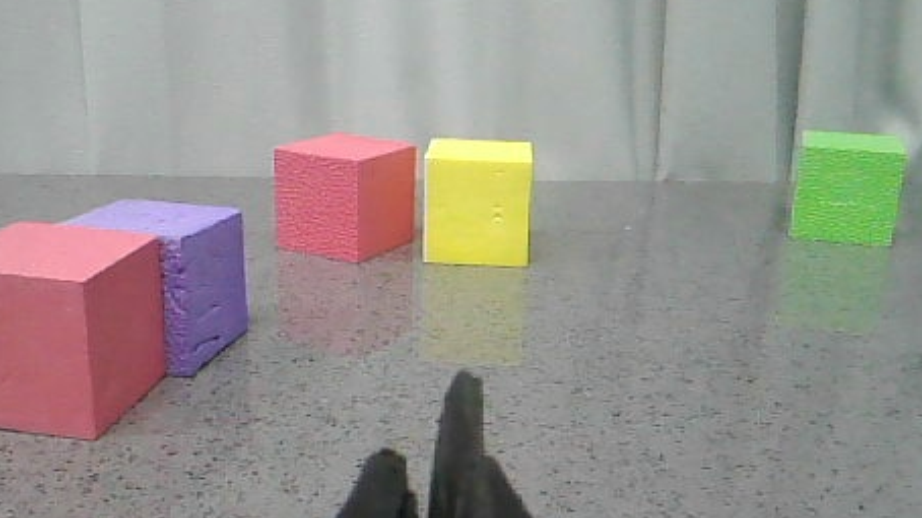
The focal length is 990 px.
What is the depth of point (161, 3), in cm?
73.3
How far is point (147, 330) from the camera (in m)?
0.391
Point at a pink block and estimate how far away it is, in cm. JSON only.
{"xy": [45, 311], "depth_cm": 34.4}
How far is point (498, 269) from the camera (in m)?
0.566
